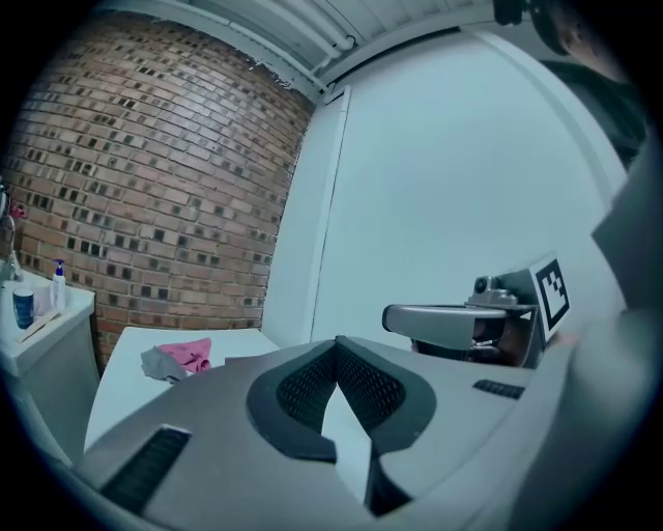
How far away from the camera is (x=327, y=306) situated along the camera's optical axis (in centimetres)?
54.4

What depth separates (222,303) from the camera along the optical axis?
0.667 metres

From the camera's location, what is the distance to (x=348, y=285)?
509 mm

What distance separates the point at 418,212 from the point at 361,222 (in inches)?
7.52

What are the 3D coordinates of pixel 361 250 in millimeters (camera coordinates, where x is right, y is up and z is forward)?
(91, 49, 506)

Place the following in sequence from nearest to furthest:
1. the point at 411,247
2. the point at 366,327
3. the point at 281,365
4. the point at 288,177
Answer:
the point at 281,365 < the point at 411,247 < the point at 366,327 < the point at 288,177

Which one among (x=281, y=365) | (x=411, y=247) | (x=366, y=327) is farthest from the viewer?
(x=366, y=327)

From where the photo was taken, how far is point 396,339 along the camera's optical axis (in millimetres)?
383

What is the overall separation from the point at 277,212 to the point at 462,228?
0.890 m

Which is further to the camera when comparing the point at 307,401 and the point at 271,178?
the point at 271,178

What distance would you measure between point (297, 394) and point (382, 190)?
57.1 cm

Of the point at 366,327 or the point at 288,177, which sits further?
the point at 288,177

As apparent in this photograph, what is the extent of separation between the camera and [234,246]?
0.708 meters

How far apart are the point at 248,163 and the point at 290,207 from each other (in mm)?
351

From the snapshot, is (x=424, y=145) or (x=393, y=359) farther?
(x=424, y=145)

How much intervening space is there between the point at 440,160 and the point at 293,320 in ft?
2.654

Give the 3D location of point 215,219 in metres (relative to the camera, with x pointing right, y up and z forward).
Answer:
(-0.559, 0.219, 0.627)

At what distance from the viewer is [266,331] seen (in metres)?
0.773

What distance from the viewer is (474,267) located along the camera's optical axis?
0.983 ft

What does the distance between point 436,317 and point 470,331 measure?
1.10 inches

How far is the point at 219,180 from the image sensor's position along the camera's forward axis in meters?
0.610

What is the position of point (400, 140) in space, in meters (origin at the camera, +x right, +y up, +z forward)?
(0.257, 0.479, 0.478)

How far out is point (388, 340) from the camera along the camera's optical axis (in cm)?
39.5
